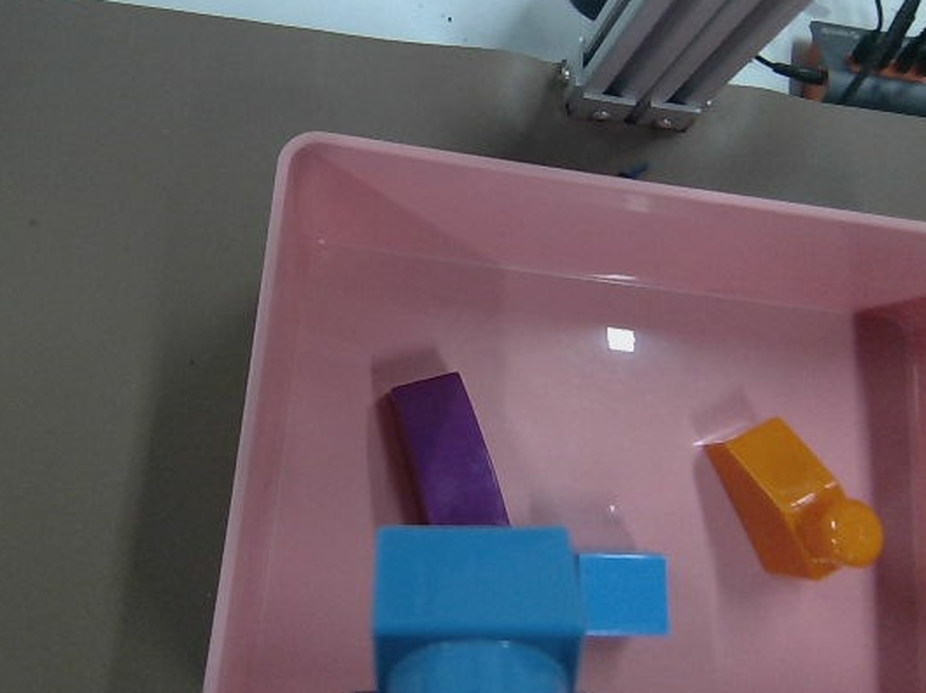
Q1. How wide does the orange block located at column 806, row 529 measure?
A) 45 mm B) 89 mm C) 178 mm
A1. A)

